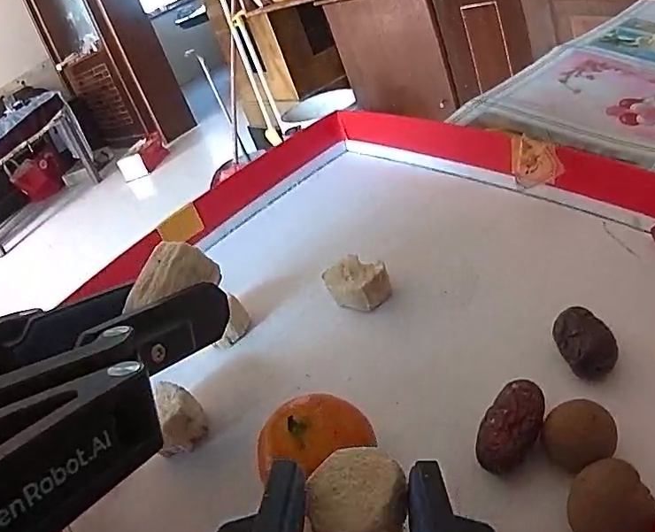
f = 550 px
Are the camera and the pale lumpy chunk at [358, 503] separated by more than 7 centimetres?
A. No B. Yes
B. Yes
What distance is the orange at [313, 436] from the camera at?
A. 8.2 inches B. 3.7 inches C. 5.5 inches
C. 5.5 inches
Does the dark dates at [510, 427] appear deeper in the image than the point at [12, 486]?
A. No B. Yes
B. Yes
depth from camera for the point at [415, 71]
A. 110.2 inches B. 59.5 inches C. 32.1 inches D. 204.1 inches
B. 59.5 inches
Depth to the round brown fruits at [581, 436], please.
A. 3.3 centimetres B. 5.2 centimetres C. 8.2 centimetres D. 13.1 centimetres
D. 13.1 centimetres
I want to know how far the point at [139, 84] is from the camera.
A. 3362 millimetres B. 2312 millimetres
A. 3362 millimetres
